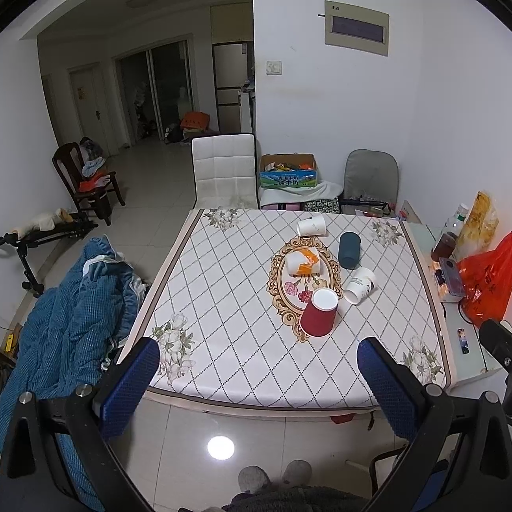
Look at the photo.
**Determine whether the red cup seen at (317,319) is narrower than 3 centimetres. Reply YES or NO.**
NO.

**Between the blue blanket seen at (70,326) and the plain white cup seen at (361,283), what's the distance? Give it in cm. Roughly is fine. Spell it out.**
One hundred twenty centimetres.

